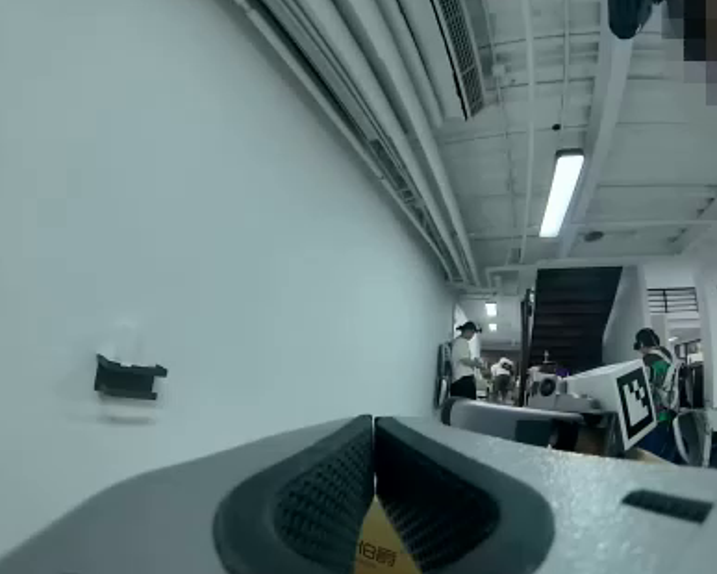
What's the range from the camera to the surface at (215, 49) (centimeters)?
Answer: roughly 83 cm
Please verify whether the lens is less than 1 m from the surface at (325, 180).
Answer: no
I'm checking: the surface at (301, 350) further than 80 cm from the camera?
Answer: yes
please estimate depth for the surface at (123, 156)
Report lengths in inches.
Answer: roughly 24 in
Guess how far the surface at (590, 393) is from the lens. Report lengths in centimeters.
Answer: roughly 19 cm
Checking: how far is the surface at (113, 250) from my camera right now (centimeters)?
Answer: roughly 62 cm
